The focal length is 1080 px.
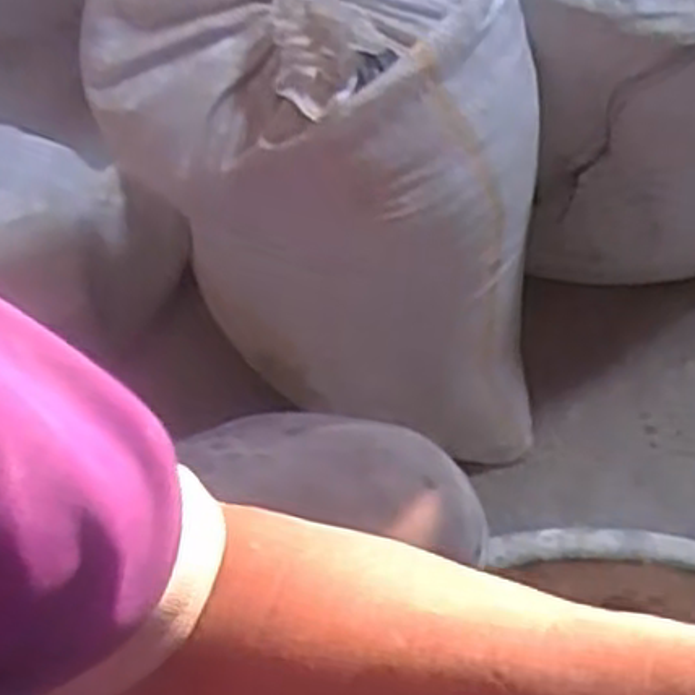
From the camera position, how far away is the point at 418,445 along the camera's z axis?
0.56m

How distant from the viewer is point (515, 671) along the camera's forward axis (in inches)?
13.19

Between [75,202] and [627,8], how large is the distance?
494mm

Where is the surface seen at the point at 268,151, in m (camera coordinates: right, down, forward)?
(-0.047, -0.118, 0.719)

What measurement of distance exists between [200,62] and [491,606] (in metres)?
0.50

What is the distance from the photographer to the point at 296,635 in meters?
0.35

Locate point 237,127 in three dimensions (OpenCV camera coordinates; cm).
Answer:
(-6.7, -13.4, 72.9)

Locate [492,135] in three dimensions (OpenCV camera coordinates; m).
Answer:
(0.100, -0.139, 0.759)

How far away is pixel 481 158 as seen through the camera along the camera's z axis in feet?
2.44

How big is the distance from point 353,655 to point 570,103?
0.61 m

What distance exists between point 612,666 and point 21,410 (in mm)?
194

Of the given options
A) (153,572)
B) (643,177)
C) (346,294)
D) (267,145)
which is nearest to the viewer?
(153,572)

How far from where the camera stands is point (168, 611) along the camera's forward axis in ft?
1.16

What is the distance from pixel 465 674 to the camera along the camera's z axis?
0.34m

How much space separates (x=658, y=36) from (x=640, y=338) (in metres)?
0.29

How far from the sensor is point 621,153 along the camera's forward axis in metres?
0.88

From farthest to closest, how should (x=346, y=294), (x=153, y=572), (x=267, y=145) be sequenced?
(x=346, y=294) > (x=267, y=145) > (x=153, y=572)

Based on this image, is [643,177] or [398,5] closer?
[398,5]

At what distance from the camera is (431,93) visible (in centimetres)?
71.9

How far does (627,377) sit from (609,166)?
0.641 ft

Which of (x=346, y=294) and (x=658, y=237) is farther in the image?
(x=658, y=237)

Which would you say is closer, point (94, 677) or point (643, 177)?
point (94, 677)

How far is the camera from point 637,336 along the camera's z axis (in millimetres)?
1004
